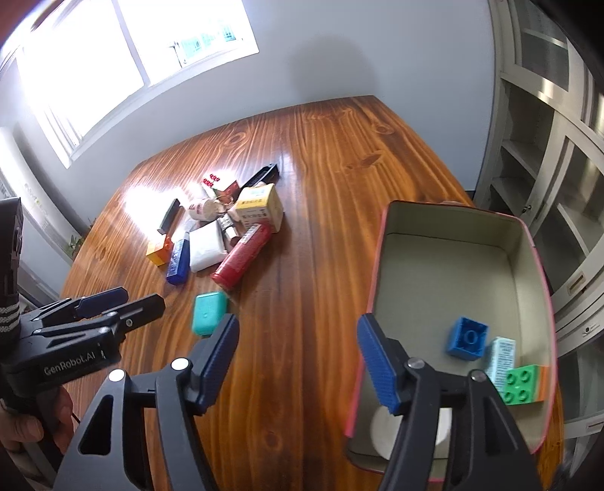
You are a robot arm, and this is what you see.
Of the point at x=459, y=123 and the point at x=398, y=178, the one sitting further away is the point at x=459, y=123.
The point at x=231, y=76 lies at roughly 606 mm from the camera.
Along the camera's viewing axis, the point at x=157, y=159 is 697 mm out.
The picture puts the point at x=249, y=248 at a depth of 270 mm.
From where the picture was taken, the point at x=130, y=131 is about 732 mm away.
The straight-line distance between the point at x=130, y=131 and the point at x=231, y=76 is 549 mm.
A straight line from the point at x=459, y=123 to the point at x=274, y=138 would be 820 mm long.
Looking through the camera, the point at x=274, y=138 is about 506 mm away.
